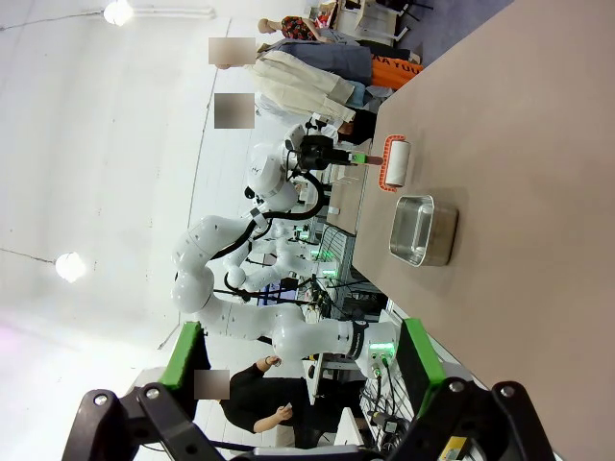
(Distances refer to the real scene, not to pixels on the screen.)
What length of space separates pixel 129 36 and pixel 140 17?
1.103ft

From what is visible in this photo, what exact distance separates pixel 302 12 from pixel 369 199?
4.36 m

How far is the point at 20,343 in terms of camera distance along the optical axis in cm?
300.3

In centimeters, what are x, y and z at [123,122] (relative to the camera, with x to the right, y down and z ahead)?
(-249.4, -154.0, 406.6)

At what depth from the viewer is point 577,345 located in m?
0.27

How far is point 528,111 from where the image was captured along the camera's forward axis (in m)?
0.40

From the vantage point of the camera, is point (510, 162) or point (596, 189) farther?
point (510, 162)

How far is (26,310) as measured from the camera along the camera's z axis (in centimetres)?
362.1

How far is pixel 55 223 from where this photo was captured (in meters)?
4.05

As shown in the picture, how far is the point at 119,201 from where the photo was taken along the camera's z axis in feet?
13.83

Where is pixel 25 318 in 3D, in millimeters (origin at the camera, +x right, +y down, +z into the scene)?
(-3778, 1088, 3453)

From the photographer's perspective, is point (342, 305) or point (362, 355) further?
point (342, 305)

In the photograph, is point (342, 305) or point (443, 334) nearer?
point (443, 334)

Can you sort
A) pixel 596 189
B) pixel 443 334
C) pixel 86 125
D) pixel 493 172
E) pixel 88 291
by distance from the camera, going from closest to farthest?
pixel 596 189 → pixel 493 172 → pixel 443 334 → pixel 86 125 → pixel 88 291

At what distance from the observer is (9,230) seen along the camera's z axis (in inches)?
149.30

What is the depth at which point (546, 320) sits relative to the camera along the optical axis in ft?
1.08

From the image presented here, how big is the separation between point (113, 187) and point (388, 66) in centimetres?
390.5

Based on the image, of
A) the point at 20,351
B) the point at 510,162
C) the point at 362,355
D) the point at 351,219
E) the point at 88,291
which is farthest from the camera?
the point at 88,291

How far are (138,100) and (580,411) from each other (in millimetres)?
5025

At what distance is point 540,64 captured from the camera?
0.37m

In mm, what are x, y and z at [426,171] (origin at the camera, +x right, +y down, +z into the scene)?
(259, -144, 732)

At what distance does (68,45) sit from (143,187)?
255.3 cm

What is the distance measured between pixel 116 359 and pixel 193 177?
2.54 meters
